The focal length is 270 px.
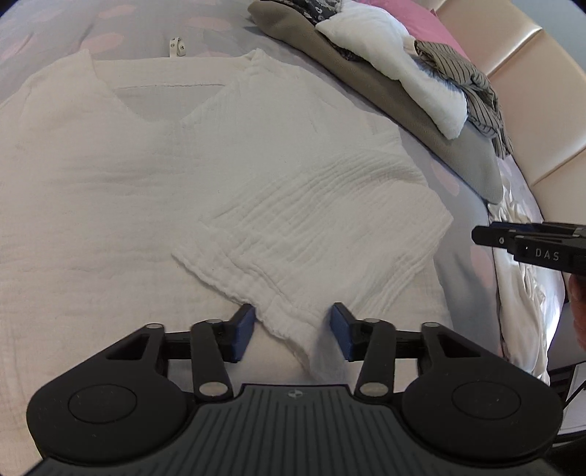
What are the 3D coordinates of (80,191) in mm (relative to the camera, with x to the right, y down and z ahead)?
(-150, -37, 144)

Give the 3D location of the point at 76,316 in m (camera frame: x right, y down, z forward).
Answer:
(-0.129, 0.042, 0.118)

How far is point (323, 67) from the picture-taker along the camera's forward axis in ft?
1.225

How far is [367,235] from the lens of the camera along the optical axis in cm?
22.8

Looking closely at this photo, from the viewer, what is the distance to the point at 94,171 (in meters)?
0.153

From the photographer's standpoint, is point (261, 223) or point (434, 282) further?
point (434, 282)

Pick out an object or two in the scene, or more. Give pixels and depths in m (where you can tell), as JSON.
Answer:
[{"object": "white blouse", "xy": [146, 190], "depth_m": 0.169}, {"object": "headboard", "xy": [531, 91]}, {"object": "folded-in sleeve", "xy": [312, 242], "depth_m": 0.202}]

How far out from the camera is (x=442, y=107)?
32.8cm

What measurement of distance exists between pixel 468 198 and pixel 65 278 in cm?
52.2

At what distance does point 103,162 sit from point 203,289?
123 mm

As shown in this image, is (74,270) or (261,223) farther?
(261,223)

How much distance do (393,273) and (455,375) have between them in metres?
0.164

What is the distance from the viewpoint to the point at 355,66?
34.0 cm

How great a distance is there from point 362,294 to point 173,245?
13.6 cm

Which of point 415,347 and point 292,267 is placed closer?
point 415,347

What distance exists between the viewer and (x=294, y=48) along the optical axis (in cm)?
37.0

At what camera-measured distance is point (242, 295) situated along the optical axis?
16.7 cm

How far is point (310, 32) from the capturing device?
32.2cm
